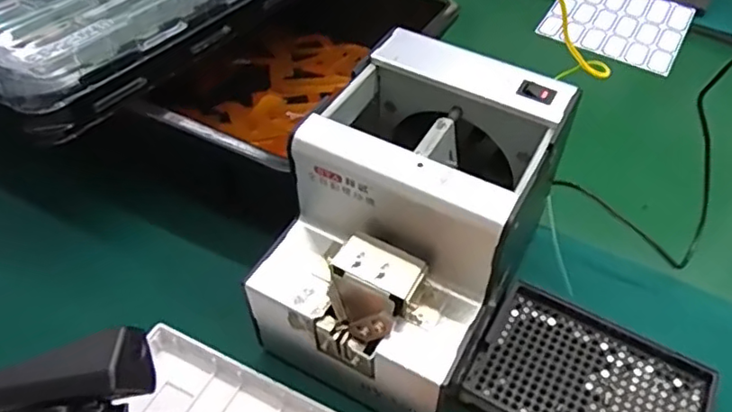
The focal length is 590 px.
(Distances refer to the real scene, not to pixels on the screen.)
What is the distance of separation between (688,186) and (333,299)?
0.711 m

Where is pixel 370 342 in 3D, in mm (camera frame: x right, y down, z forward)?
(3, 72, 315)

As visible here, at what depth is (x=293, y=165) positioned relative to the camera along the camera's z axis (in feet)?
1.108

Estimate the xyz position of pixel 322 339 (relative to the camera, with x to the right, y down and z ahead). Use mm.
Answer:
(-23, 74, 332)

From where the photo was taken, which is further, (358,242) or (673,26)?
(673,26)

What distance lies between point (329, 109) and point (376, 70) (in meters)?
0.050

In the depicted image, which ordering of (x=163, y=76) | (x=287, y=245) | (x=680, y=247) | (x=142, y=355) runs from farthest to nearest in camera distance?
(x=680, y=247) > (x=163, y=76) > (x=287, y=245) > (x=142, y=355)

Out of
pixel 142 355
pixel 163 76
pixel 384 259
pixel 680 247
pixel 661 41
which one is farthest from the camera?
pixel 680 247

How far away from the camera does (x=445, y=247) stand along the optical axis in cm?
32.7

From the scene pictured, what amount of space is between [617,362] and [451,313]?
0.434ft

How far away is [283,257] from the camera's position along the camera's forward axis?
344mm

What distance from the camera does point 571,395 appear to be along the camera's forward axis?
14.16 inches

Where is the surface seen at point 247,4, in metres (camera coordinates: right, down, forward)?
(-0.101, -0.173, 0.513)

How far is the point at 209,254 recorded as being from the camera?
473 mm

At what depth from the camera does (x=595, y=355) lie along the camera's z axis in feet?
1.231

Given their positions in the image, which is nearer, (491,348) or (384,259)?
(384,259)

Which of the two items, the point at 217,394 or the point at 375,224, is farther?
the point at 217,394

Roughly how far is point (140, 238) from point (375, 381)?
249 mm

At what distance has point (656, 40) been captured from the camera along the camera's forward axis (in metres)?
0.665

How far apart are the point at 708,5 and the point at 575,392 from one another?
580 millimetres

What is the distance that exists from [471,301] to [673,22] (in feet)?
1.800

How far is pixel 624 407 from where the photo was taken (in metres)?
0.354

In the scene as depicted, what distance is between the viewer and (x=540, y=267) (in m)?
0.430
